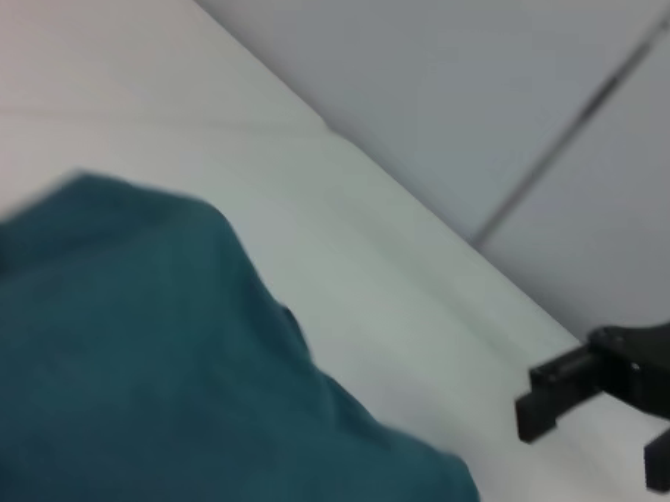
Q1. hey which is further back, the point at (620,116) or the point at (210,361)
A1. The point at (620,116).

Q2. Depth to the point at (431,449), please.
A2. 13.2 inches.

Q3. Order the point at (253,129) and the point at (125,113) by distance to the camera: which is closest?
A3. The point at (125,113).

